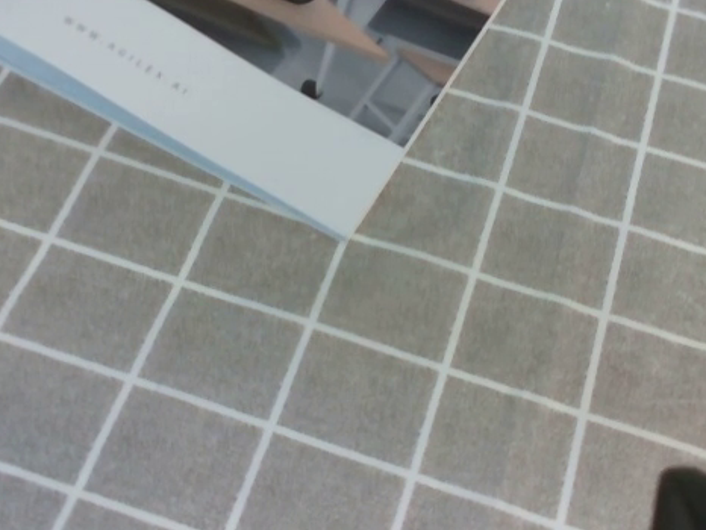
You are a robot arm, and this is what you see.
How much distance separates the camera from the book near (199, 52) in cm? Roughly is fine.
36 centimeters
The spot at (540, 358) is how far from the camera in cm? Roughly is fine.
31 centimeters
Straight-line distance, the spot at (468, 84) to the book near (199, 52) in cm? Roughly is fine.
11 centimeters
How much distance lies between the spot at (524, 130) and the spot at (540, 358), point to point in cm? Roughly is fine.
10 centimeters
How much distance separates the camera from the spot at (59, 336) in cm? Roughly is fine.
30 centimeters
